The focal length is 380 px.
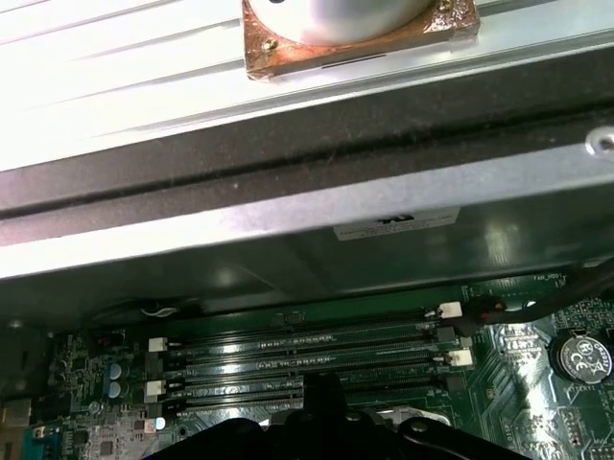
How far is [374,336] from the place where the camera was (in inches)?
7.33

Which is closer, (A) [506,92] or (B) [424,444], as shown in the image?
(A) [506,92]

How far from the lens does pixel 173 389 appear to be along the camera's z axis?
0.619 ft

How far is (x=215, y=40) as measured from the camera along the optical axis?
0.28 m

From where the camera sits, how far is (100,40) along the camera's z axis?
1.003 ft

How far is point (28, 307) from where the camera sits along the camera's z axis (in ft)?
0.50

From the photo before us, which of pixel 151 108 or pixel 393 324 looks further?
pixel 151 108

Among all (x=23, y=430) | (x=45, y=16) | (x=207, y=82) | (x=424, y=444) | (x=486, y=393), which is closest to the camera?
(x=424, y=444)

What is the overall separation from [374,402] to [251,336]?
69 millimetres

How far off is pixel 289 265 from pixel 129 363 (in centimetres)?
13.4

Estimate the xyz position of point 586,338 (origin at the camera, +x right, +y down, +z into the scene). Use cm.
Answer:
(12.4, 4.6, 16.6)

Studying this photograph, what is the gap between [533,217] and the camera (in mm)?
101

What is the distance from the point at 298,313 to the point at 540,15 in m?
0.24

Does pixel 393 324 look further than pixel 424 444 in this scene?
Yes

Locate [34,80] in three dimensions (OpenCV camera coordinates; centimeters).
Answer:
(-22.2, -12.5, 30.5)

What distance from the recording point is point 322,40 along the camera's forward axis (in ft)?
0.82

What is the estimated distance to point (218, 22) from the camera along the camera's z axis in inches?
11.33

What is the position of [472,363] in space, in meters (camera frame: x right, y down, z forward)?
(0.070, 0.055, 0.161)

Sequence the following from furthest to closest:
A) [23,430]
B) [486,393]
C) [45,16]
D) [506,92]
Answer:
1. [45,16]
2. [23,430]
3. [486,393]
4. [506,92]

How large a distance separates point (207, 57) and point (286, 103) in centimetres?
7.7

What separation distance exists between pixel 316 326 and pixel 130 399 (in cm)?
10.7

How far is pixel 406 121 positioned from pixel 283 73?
0.764 ft

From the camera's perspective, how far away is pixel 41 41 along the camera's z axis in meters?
0.32
